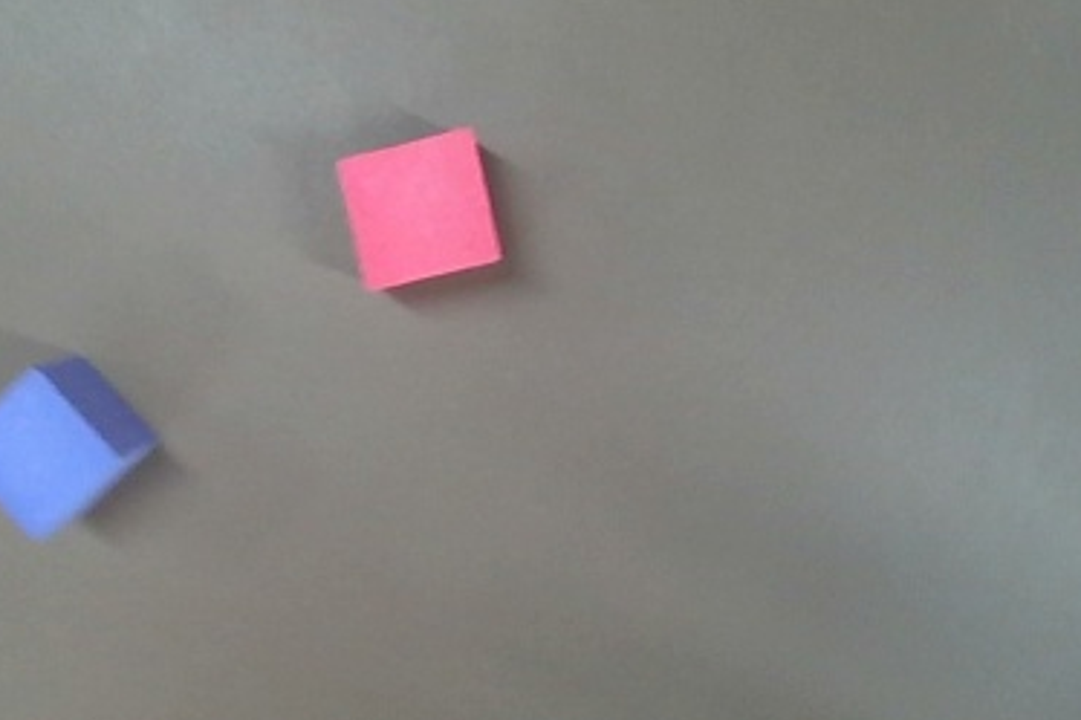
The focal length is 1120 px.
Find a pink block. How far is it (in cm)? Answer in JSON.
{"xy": [417, 203], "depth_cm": 49.6}
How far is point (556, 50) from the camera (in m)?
0.539
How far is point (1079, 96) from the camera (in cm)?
52.3
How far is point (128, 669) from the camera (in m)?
0.597
